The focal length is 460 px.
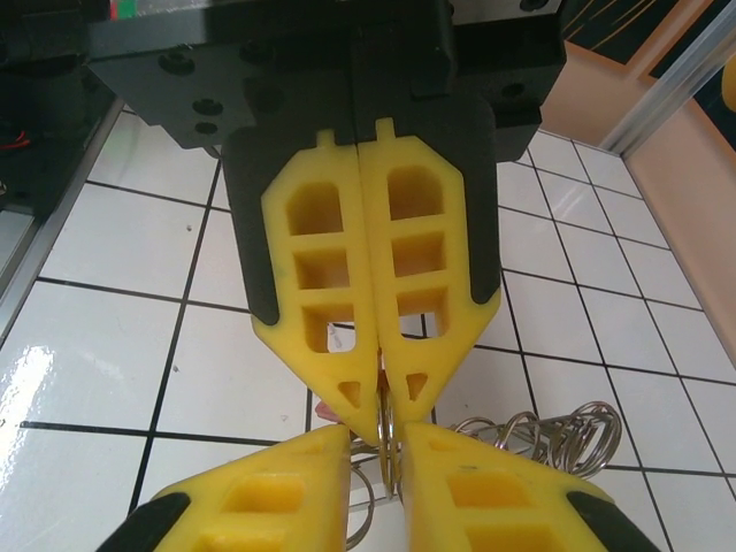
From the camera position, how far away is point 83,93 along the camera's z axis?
37.0cm

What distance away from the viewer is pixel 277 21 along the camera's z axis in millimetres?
87

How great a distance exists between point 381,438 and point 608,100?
0.814 m

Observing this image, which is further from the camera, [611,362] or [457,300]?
[611,362]

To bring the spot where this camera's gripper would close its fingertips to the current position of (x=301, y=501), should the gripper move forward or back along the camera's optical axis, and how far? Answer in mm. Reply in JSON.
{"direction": "back", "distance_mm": 30}

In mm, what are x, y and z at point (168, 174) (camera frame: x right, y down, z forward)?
(-179, -96, 406)

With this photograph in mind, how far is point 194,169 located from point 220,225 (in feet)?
0.231

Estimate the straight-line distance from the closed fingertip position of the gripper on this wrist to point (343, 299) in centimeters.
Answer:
3.1

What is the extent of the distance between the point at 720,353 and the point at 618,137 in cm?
41.3

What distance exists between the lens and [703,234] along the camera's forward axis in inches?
24.94

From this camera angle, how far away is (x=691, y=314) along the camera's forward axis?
1.826ft

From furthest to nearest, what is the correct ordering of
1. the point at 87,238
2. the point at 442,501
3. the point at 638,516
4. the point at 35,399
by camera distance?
the point at 638,516, the point at 87,238, the point at 35,399, the point at 442,501

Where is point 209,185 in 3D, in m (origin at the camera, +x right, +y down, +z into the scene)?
(-0.144, -0.087, 0.414)

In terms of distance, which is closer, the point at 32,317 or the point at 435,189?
the point at 435,189

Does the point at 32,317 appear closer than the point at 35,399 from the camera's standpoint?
No

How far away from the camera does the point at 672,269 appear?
0.601m

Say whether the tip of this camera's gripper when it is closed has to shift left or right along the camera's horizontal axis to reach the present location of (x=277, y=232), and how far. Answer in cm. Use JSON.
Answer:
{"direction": "left", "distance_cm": 2.0}

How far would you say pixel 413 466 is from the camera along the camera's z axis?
73 mm

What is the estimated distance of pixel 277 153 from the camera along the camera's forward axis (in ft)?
0.294

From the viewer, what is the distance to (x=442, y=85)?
88 mm

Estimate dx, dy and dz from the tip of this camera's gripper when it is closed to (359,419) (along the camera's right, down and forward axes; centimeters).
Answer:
(-0.4, -0.5, 0.2)

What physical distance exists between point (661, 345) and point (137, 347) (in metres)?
0.524

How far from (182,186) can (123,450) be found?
0.228 m

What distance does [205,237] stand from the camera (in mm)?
381

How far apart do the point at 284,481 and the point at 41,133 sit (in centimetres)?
41.7

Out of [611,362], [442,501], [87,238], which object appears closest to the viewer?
[442,501]

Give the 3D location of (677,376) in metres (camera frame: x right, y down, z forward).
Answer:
(0.334, 0.103, 0.484)
